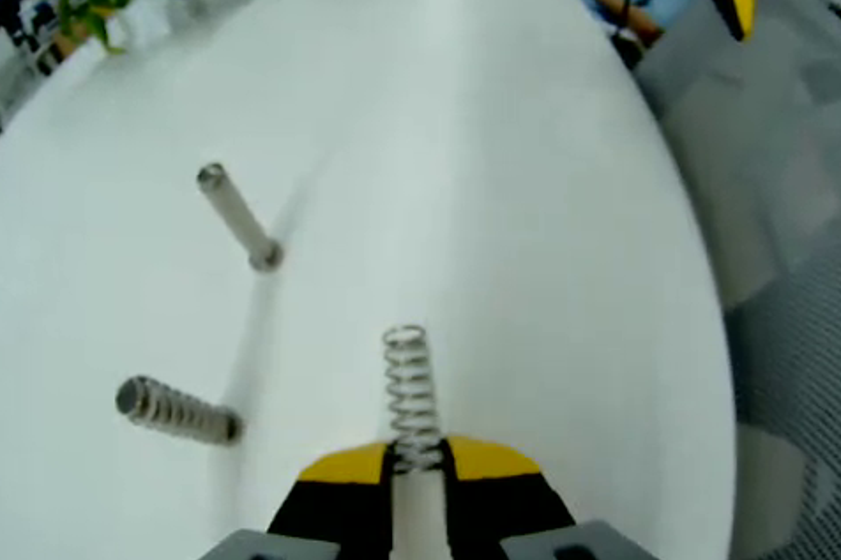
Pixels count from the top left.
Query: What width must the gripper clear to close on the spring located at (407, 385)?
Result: 17 millimeters
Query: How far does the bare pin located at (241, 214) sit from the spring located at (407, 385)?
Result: 91 millimeters
